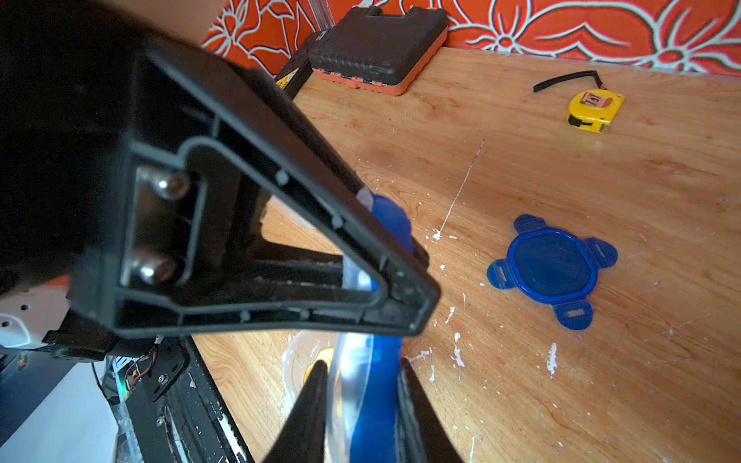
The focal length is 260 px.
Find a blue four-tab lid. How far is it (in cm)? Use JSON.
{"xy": [552, 264], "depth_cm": 29.6}
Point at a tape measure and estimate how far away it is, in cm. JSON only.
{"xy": [595, 105], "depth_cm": 35.3}
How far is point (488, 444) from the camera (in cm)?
24.8
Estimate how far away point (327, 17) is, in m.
0.761
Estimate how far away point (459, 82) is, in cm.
49.2
